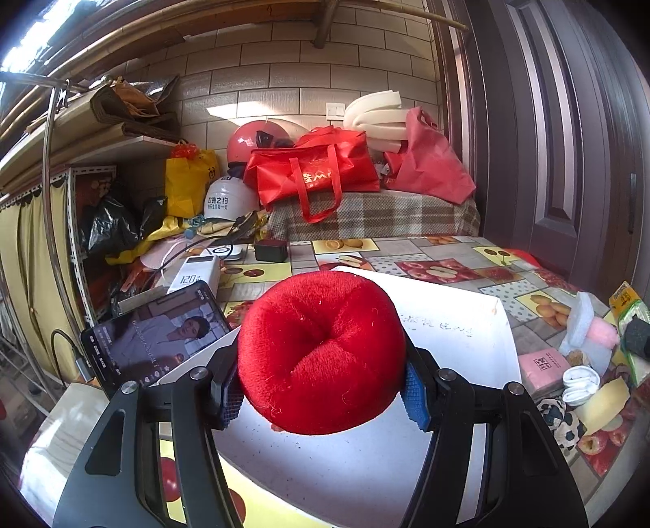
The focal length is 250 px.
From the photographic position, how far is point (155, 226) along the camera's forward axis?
75.3 centimetres

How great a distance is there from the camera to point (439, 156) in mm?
719

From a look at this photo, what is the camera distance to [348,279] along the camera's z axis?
9.7cm

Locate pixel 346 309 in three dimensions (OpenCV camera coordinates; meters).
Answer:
(0.009, 0.016, 0.089)

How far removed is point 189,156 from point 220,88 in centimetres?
44.4

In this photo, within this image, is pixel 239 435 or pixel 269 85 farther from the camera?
pixel 269 85

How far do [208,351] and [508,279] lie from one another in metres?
0.54

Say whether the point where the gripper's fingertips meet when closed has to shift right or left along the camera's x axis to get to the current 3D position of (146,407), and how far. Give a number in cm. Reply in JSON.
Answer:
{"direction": "left", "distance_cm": 5.8}

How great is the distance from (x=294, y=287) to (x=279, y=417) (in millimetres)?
47

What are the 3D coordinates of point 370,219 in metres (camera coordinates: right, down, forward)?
(0.156, -0.150, 0.778)

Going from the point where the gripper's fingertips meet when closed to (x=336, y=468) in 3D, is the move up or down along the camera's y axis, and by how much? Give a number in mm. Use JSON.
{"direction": "down", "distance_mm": 103}

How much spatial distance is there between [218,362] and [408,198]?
2.589 feet

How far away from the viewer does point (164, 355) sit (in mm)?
195

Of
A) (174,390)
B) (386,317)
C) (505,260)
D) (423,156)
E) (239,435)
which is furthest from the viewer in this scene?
(423,156)

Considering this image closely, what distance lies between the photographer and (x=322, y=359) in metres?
0.08

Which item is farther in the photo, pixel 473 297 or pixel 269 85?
pixel 269 85

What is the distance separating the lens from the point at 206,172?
797 millimetres

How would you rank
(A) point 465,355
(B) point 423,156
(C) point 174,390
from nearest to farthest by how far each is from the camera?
1. (C) point 174,390
2. (A) point 465,355
3. (B) point 423,156

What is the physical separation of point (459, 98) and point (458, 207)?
1.710ft

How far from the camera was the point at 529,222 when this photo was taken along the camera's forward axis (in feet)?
2.34

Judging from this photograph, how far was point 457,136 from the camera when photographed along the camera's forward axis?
0.84m

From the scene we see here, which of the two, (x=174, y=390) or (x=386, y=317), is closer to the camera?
(x=174, y=390)

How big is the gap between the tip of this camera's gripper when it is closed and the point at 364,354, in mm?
53

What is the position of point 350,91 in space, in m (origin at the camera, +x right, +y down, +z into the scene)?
(0.131, -0.791, 0.927)

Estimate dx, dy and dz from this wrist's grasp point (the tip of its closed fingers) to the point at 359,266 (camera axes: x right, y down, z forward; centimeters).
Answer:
(7.6, -3.5, 36.9)

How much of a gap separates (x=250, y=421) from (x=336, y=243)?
1.663 feet

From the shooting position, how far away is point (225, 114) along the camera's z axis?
90.2cm
